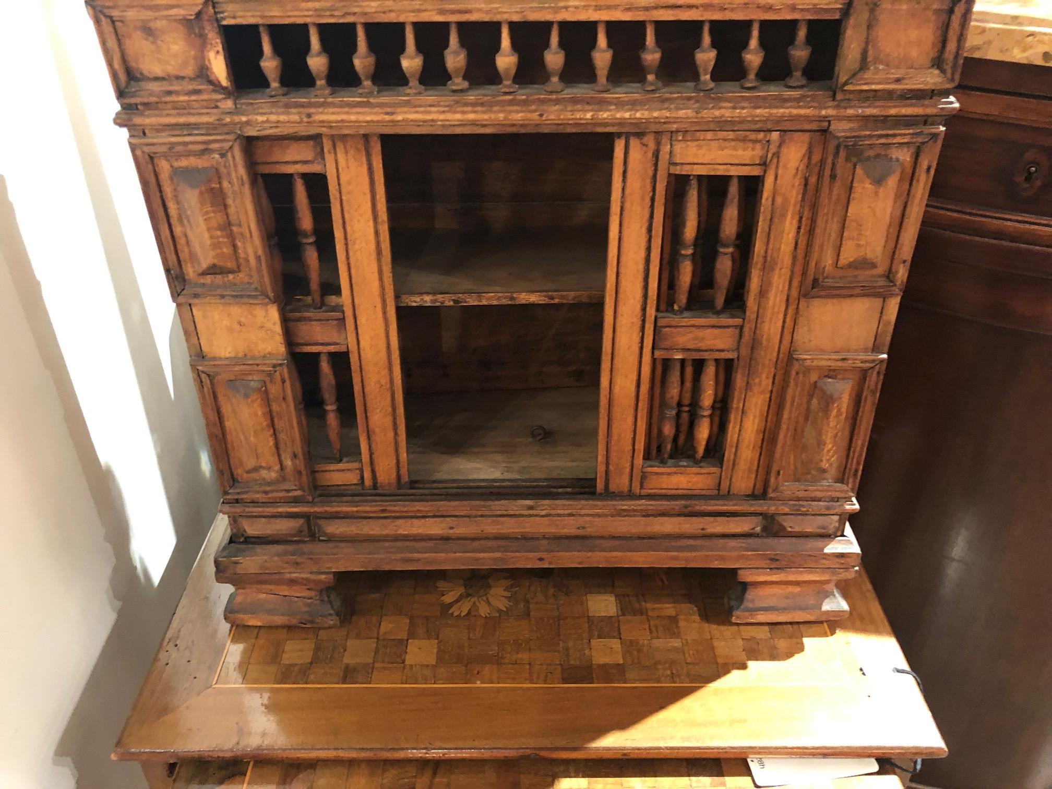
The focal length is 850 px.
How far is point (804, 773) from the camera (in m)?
1.07
